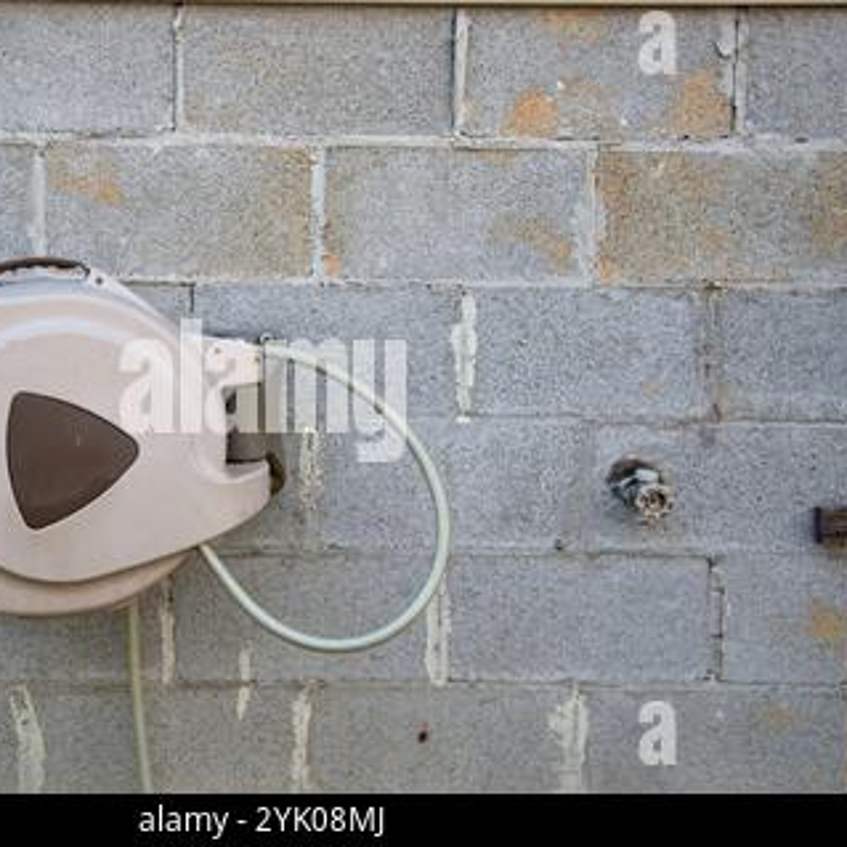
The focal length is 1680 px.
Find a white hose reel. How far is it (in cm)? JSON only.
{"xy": [62, 450], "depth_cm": 215.1}
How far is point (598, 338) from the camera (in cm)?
247.2
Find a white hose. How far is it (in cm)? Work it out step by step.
Position in the image: (439, 527)
Edges: (335, 651), (370, 388)
Span in pixels = sqrt((370 - 335)**2 + (651 - 388)**2) = 265 px
Actual span ~ 35.8 cm
Depth = focal length * actual span / span in pixels = 1680 * 35.8 / 265 = 227.0 cm
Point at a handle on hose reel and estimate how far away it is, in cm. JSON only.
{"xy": [33, 264], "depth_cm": 224.7}
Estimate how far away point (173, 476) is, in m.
2.195
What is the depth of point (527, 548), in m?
2.498
